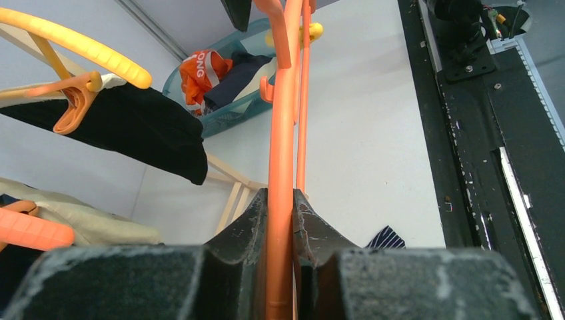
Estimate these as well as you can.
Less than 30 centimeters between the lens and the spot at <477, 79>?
no
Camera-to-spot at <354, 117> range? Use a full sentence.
The camera sees the spot at <354, 117> at a depth of 55.8 centimeters.
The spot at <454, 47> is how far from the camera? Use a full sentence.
The range from the camera to the spot at <454, 47> is 50.7 centimeters.
